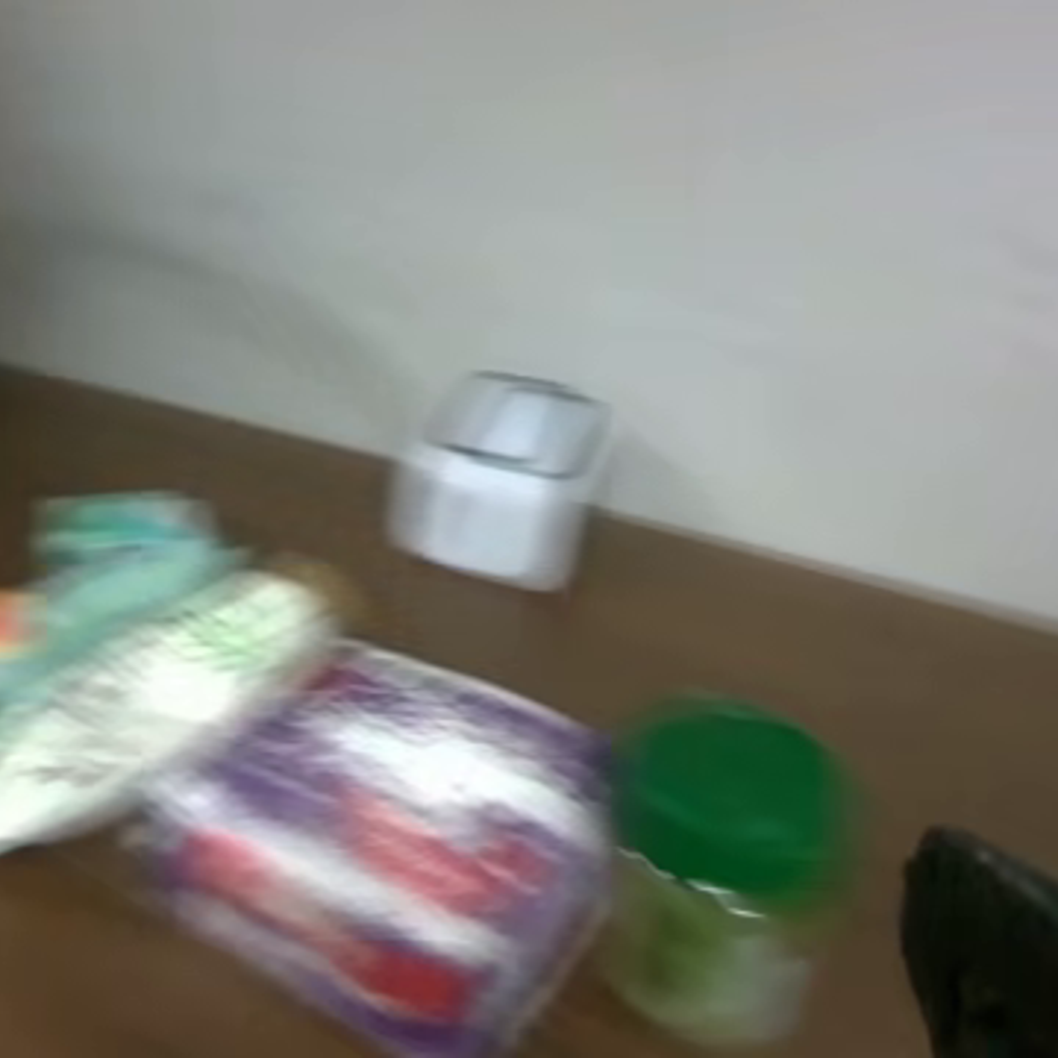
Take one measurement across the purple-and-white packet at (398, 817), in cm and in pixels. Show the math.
Real span ~ 12.0 cm
Edge pixels: (294, 989), (480, 683)
Span in the image = sqrt((480 - 294)**2 + (989 - 683)**2) = 358 px
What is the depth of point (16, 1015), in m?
0.286
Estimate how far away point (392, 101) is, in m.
0.642
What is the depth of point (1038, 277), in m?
0.497
